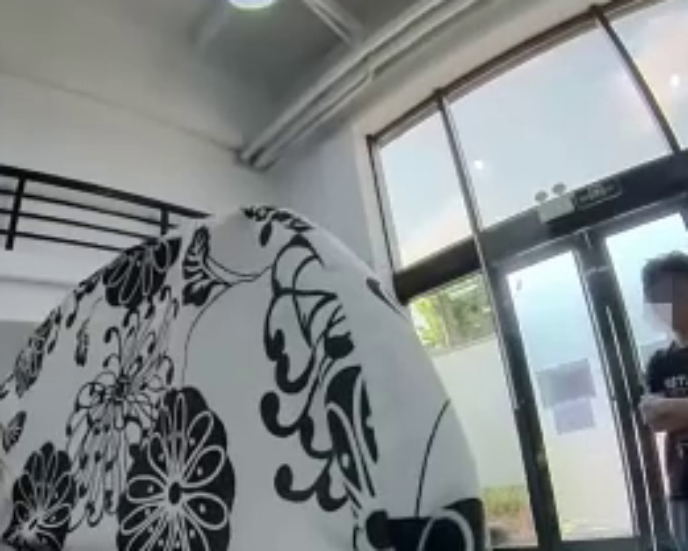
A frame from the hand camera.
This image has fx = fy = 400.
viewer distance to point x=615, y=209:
2.476 metres
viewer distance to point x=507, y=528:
2.415 metres
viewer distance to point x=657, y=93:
2.483 metres
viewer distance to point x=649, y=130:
2.470 metres
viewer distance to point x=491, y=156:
3.374 metres
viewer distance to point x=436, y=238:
3.577 metres
